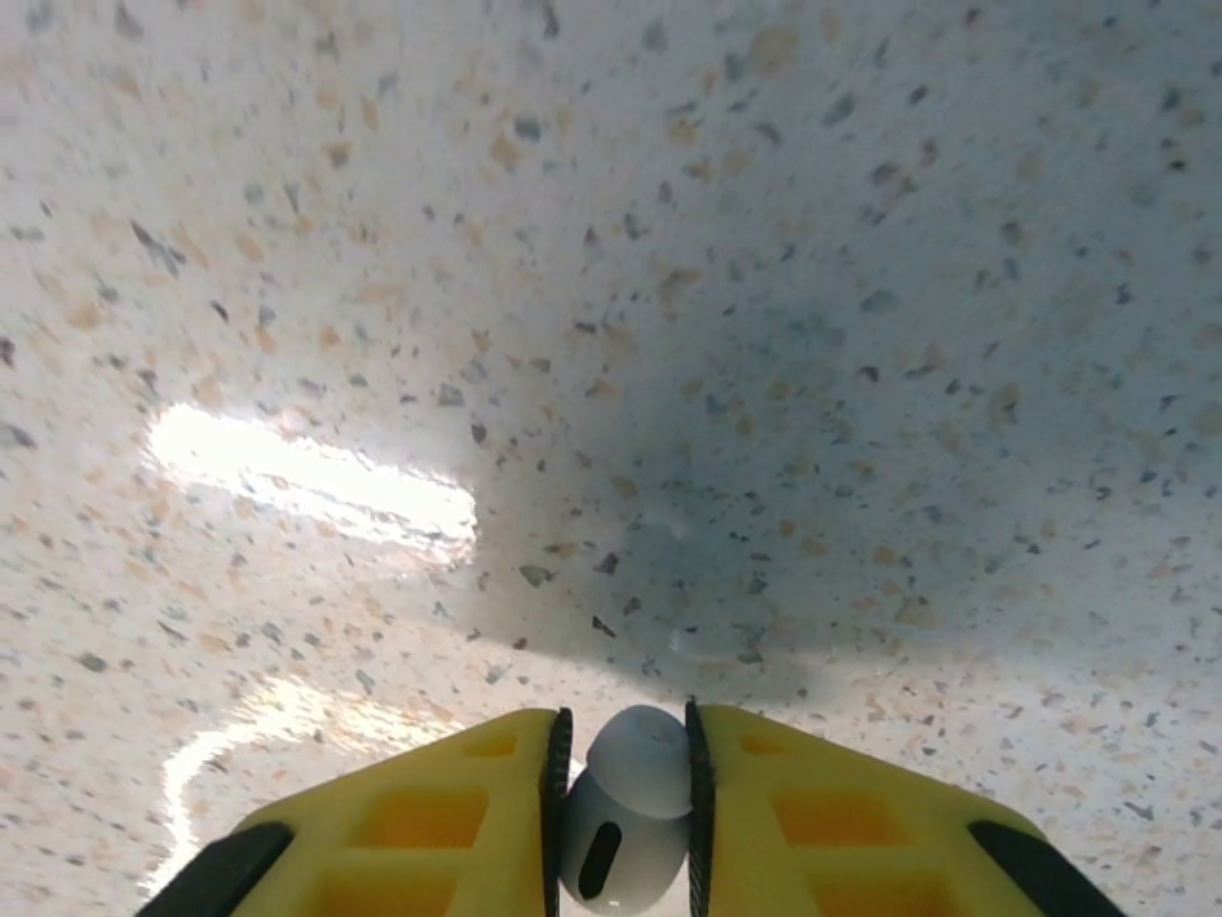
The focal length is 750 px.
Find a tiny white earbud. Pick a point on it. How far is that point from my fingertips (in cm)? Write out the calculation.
Where the fingertips would meet: pixel (624, 744), depth ~ 9.3 cm
Tiny white earbud: pixel (638, 765), depth ~ 8.3 cm
Forward = object depth - fingertip depth = 8.3 - 9.3 = -1.0 cm
Right of the fingertips ~ 0.1 cm
Down from the fingertips ~ -0.1 cm
Distance = sqrt(forward**2 + right**2 + down**2) = sqrt((-1.0)**2 + 0.1**2 + (-0.1)**2) = 1.0 cm
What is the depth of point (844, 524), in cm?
9.4
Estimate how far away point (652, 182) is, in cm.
7.9
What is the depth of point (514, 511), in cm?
9.7
